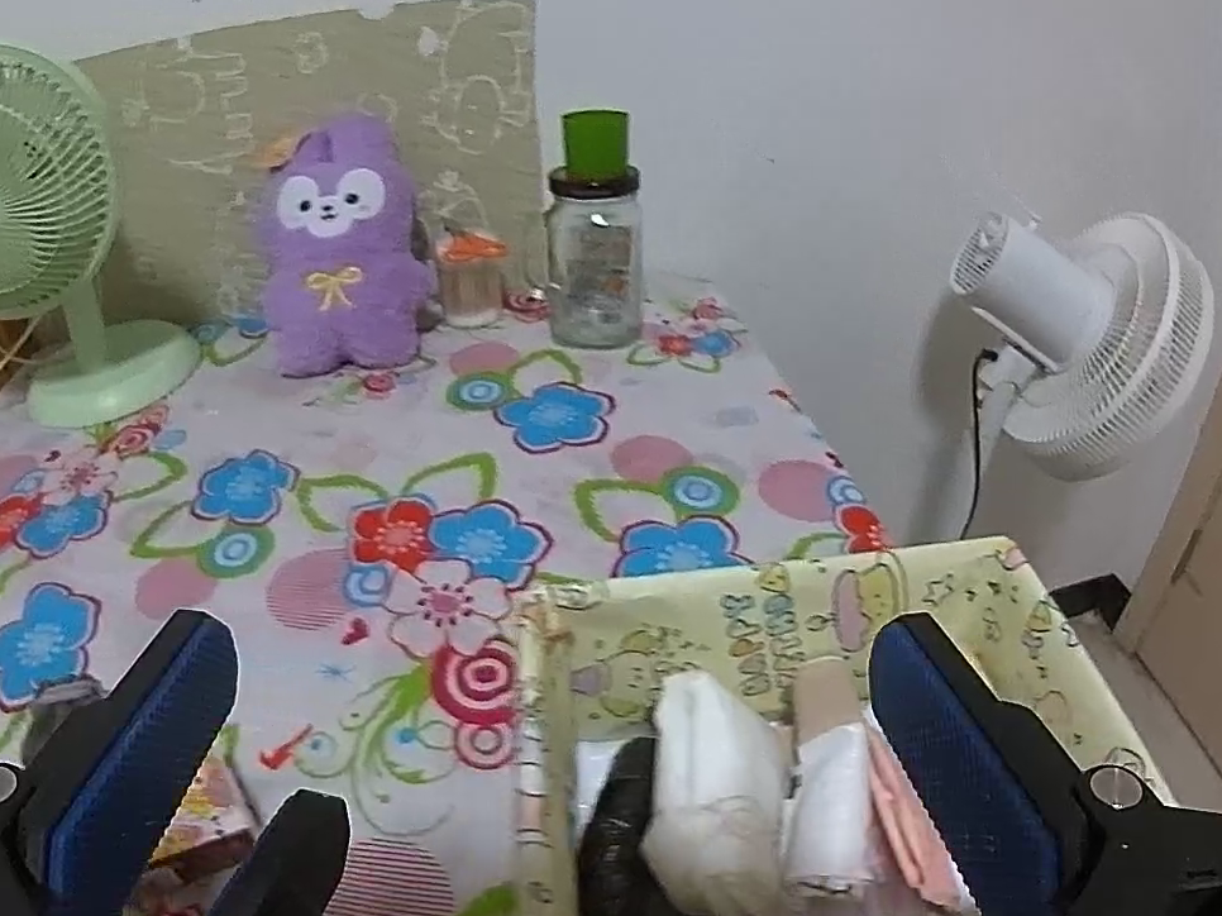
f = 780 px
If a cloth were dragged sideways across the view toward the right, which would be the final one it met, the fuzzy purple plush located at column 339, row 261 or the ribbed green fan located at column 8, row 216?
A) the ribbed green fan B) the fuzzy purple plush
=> B
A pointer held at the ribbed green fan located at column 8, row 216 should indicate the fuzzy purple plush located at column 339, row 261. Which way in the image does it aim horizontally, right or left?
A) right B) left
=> A
